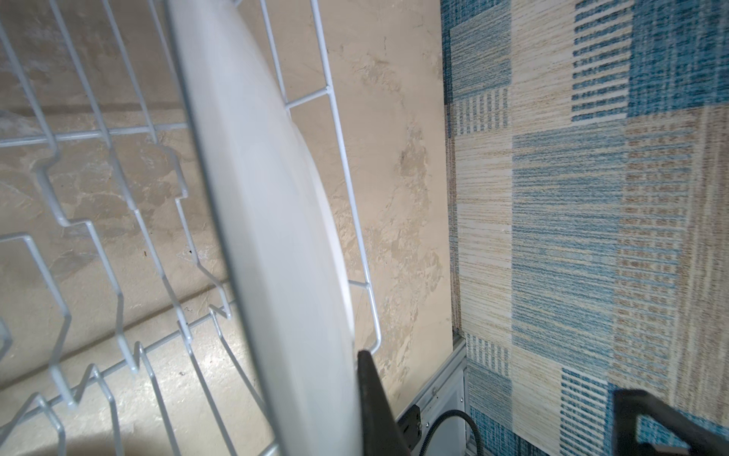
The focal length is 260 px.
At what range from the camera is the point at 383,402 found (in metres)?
0.070

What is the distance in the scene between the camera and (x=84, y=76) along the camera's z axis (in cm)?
17.6

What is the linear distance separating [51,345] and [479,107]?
0.635 metres

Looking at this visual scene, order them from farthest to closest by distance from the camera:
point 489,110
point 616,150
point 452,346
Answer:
point 452,346
point 489,110
point 616,150

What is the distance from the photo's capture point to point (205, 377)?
0.791 ft

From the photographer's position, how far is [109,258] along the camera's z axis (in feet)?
0.625

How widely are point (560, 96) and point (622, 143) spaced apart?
108 mm

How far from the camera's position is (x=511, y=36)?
0.443 m

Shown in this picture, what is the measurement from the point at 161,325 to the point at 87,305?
5.1cm

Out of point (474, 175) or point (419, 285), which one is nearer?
point (419, 285)

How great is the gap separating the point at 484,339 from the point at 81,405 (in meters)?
0.661

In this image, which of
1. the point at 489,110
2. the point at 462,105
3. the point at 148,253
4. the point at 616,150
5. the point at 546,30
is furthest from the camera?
the point at 462,105

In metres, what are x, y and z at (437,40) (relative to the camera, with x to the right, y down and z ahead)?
(0.158, -0.304, 0.461)

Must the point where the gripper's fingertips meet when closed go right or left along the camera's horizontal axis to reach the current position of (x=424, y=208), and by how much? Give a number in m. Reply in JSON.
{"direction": "right", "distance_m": 0.136}

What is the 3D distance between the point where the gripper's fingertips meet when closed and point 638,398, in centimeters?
17.3

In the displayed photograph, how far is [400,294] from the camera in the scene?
17.21 inches

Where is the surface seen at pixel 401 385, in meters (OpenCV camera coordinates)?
(0.091, 0.276, 0.456)

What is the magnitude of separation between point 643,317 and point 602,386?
0.465ft

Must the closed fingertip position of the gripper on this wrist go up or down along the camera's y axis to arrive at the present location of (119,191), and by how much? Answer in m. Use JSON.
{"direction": "up", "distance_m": 0.071}

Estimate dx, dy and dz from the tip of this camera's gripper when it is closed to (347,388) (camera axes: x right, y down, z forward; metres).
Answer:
(0.000, -0.011, -0.030)

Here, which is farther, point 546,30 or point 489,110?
point 489,110

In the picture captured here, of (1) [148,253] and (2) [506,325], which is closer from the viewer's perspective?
(1) [148,253]

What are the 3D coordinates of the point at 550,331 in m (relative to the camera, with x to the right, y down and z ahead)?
(0.379, 0.196, 0.481)

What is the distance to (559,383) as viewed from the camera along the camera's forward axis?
48.8 cm

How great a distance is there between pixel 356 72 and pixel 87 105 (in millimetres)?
275

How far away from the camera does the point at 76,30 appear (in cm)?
17.2

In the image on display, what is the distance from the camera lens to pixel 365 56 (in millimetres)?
348
